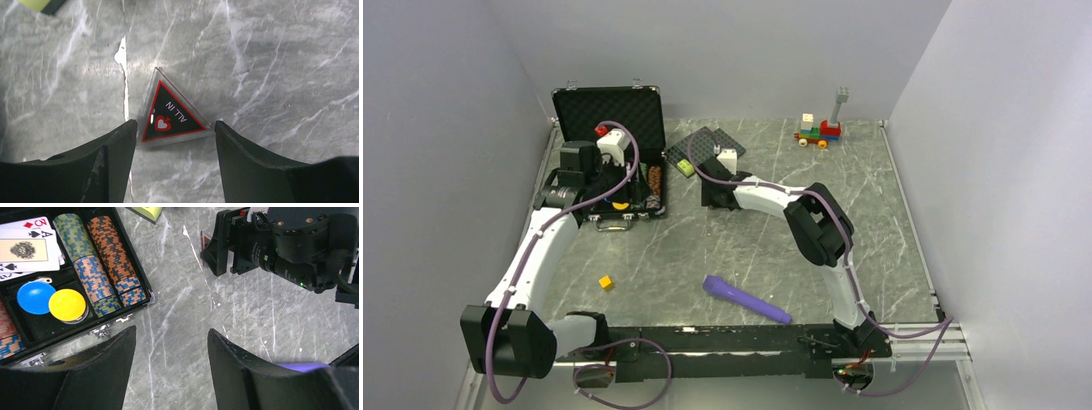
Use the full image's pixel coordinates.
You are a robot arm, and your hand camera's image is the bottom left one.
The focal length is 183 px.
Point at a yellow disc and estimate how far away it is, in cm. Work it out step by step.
Location: (66, 304)
Opposite edges: (65, 289), (69, 321)
Apparent span = sqrt((69 - 65)^2 + (321 - 289)^2) = 32 px
Real span ≈ 5.0 cm
Depth = focal length * real span / apparent span = 183 * 5.0 / 32 = 28.6 cm
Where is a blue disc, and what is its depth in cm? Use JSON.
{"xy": [36, 297], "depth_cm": 26.7}
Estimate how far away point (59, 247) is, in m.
0.278
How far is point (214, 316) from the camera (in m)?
0.377
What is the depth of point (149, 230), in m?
0.347
